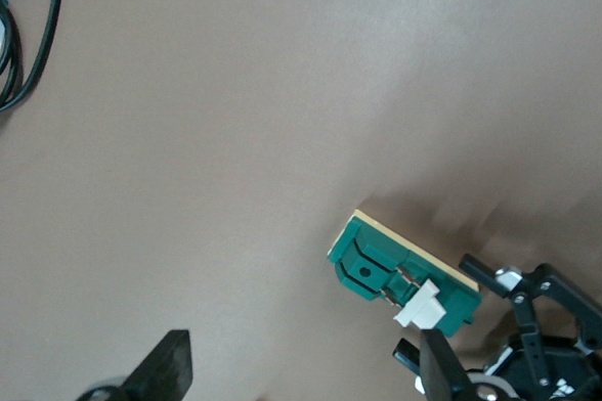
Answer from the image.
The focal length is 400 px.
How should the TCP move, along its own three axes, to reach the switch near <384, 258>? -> 51 millimeters to the right, 2 millimeters up and 124 millimeters forward in the hand's frame.
